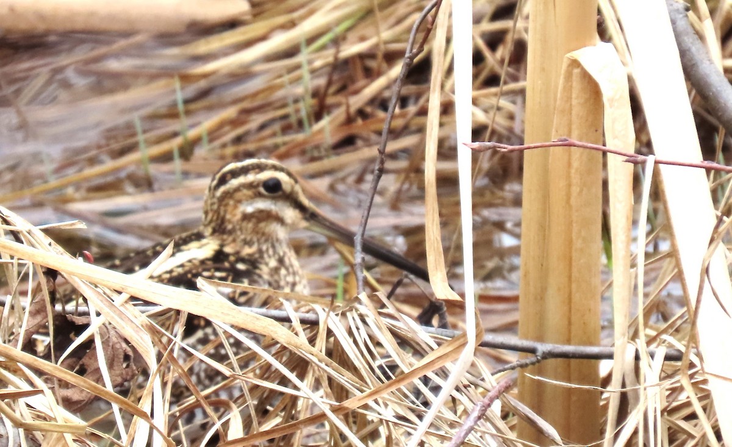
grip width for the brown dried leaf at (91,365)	1.6 in
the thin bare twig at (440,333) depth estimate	25.3 in
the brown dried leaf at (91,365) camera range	25.4 in
